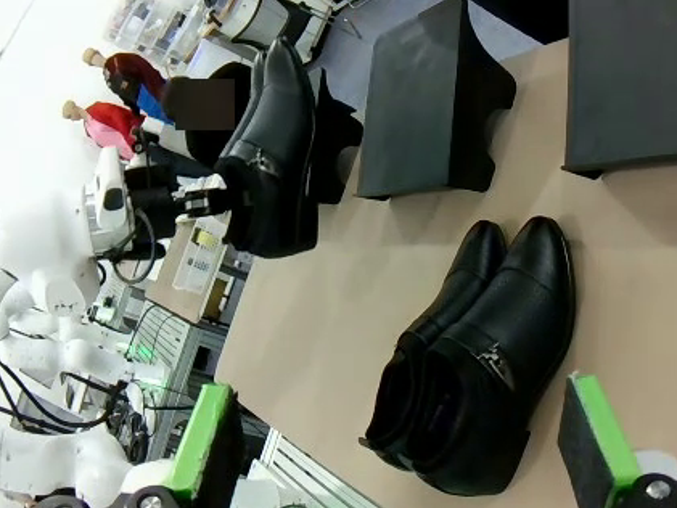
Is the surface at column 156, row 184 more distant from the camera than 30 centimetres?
yes
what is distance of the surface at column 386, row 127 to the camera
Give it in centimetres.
77.8 centimetres
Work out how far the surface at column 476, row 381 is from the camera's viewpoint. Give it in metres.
0.467 metres
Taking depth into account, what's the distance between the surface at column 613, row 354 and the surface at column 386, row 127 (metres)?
0.450 metres
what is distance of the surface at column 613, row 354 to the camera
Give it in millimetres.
449 millimetres
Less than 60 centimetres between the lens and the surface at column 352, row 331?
no
